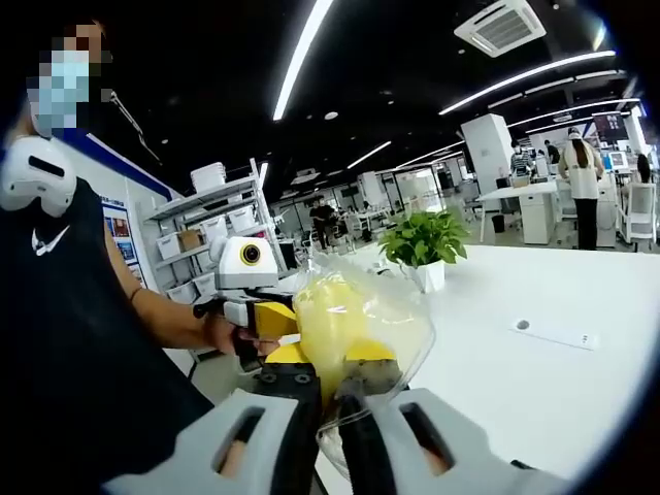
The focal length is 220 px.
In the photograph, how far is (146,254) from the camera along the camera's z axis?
5.727ft

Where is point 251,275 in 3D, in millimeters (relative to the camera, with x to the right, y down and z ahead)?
(-93, 37, 240)

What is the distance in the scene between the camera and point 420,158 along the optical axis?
5.303 metres

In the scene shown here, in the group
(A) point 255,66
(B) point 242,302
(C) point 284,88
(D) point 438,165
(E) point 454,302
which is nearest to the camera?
(B) point 242,302

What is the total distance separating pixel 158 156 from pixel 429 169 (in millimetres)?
6161

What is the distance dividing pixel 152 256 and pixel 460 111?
6.015 m

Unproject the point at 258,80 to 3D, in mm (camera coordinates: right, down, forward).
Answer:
(-817, -1829, 1830)

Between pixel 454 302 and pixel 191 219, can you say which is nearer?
pixel 454 302

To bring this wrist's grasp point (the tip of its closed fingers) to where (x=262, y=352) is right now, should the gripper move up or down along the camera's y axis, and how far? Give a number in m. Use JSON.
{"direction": "down", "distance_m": 0.084}

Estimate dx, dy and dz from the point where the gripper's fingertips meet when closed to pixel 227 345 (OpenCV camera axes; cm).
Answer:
(-15.2, 8.3, 11.9)

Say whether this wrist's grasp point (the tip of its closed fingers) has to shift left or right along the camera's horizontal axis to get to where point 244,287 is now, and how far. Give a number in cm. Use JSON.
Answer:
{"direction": "left", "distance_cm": 11.3}

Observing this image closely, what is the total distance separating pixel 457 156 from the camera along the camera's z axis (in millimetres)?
4904

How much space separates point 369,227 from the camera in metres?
5.670

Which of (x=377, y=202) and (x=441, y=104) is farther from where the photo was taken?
(x=377, y=202)

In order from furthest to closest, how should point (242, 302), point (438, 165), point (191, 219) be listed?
point (438, 165), point (191, 219), point (242, 302)

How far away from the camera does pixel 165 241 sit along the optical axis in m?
1.865

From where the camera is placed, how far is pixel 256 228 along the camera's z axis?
2142mm

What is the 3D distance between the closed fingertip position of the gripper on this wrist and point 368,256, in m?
1.558

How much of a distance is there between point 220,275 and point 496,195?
3537 millimetres

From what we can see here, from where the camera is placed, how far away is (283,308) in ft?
0.526

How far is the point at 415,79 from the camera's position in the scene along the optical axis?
2330 mm

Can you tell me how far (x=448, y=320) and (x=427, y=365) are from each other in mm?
201

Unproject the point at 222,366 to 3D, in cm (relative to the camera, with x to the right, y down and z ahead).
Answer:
(-119.2, 134.2, 188.3)

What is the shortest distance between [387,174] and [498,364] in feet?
18.741

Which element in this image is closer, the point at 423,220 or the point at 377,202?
the point at 423,220

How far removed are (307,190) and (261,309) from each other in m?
5.877

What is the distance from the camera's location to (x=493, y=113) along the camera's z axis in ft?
10.697
